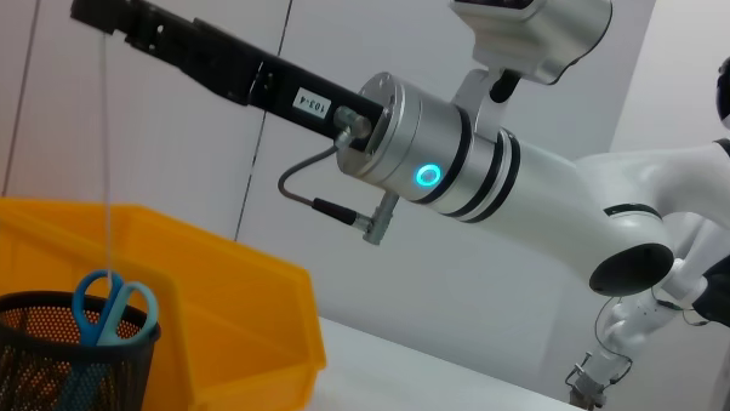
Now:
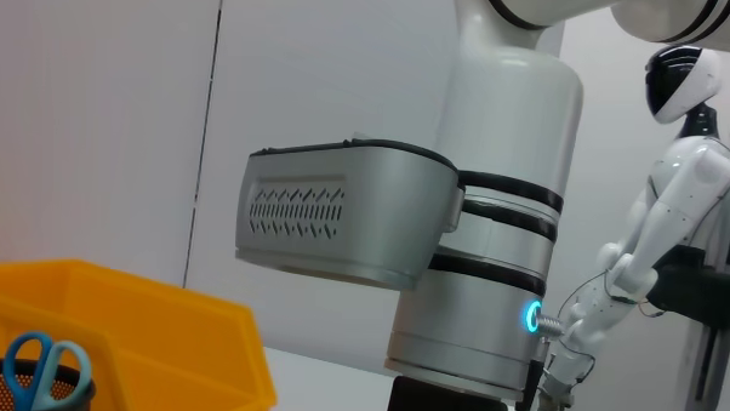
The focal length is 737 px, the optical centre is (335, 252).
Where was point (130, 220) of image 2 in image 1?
[191, 173]
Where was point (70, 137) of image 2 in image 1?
[143, 85]
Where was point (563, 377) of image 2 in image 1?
[597, 377]
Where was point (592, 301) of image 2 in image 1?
[636, 303]
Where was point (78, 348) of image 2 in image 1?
[147, 290]
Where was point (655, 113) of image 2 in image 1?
[722, 117]
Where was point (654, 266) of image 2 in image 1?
[704, 273]
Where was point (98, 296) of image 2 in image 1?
[158, 244]
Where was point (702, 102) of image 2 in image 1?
out of view
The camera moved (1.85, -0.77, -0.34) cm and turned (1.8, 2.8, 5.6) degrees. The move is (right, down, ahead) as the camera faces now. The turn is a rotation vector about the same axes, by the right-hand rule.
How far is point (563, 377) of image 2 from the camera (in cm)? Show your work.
In image 1: (597, 377)
Lens distortion: small
Corrected for the turn = (597, 377) rotated by (-1.8, -2.8, -5.6) degrees = (570, 374)
Disparity in x = 570 - 563 = 7 px, too small to triangulate
Depth by eye ~ 200.7 cm
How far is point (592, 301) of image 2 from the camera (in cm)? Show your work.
In image 1: (636, 303)
Lens distortion: small
Corrected for the turn = (636, 303) rotated by (-1.8, -2.8, -5.6) degrees = (600, 298)
Disparity in x = 600 - 592 = 8 px, too small to triangulate
Depth by eye ~ 194.6 cm
